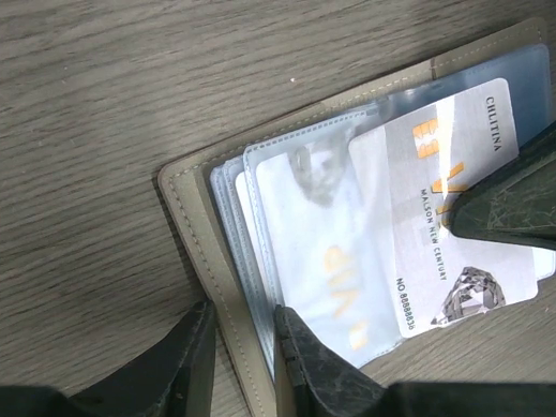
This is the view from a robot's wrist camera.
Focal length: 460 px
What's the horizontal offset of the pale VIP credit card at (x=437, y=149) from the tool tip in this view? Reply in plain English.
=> From here, 6.8 centimetres right.
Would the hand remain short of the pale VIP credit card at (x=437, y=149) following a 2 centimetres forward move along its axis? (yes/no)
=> yes
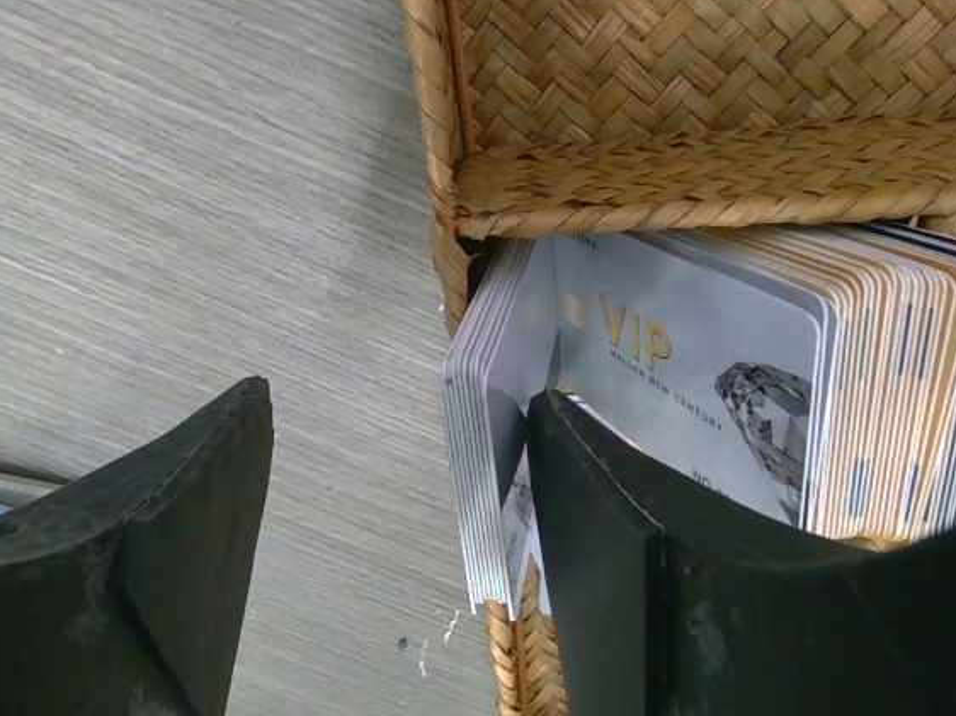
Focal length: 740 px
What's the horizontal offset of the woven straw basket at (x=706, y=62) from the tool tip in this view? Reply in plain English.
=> From here, 7.3 centimetres right.
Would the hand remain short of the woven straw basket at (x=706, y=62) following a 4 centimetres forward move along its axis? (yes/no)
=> yes
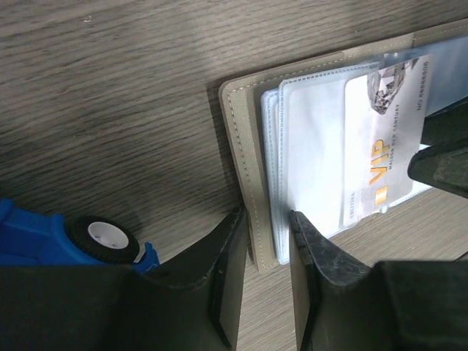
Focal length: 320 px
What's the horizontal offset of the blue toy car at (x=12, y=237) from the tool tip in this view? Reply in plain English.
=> From here, 7.4 centimetres left.
